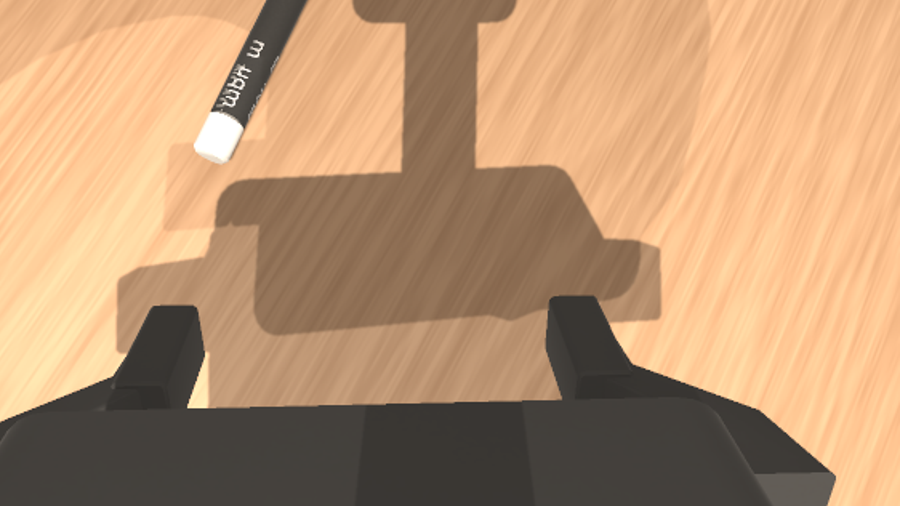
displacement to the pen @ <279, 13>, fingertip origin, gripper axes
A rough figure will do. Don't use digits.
three centimetres left, four centimetres up, eight centimetres forward

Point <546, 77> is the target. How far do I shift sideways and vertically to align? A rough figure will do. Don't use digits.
five centimetres right, two centimetres up

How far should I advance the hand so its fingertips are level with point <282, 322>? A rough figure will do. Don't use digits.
four centimetres

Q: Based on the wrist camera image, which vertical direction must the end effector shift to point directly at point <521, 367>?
down

